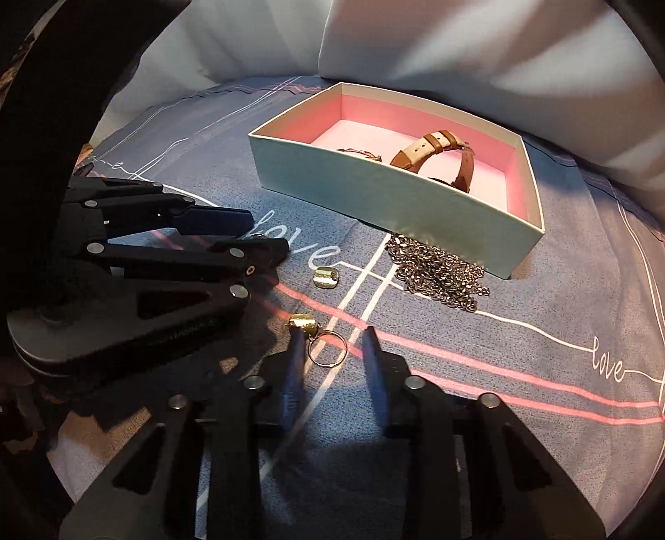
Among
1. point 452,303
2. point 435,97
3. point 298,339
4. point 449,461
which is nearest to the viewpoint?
point 449,461

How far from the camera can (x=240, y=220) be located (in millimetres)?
154

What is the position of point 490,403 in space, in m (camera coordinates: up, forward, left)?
(-0.041, 0.059, -0.048)

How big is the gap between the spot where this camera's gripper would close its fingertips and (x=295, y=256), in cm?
5.4

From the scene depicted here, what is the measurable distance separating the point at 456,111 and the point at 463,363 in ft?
0.735

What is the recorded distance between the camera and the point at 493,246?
0.422 ft

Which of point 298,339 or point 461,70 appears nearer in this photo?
point 298,339

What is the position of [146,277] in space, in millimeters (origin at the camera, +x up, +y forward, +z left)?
(-3, 72, 64)

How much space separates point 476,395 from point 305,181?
0.536ft

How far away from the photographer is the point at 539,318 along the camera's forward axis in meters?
0.116

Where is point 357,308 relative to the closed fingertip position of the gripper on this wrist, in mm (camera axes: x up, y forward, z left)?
(15, 5, -13)

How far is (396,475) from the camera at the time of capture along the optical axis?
0.079 meters

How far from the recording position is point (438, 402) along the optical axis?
6.3 centimetres

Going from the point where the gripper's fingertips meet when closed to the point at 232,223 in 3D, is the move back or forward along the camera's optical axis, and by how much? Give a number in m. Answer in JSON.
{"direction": "forward", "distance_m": 0.021}

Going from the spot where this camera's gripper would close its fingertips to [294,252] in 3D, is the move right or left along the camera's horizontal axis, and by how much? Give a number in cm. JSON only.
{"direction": "left", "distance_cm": 2.4}

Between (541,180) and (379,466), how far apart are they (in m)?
0.302

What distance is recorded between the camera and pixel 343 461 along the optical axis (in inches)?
3.34

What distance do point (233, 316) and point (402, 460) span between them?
0.298ft

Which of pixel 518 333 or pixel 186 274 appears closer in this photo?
pixel 186 274

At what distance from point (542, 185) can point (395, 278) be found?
0.715 ft

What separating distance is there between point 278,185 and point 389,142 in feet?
0.420

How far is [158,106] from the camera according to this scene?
45.3cm

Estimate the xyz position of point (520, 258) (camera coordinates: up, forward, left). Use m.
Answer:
(0.005, 0.122, -0.113)

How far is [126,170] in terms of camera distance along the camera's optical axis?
0.251 m

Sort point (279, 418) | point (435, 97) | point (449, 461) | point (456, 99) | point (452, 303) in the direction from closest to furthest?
point (449, 461)
point (279, 418)
point (452, 303)
point (456, 99)
point (435, 97)

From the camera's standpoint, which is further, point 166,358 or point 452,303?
point 452,303

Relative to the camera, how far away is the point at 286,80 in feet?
1.350
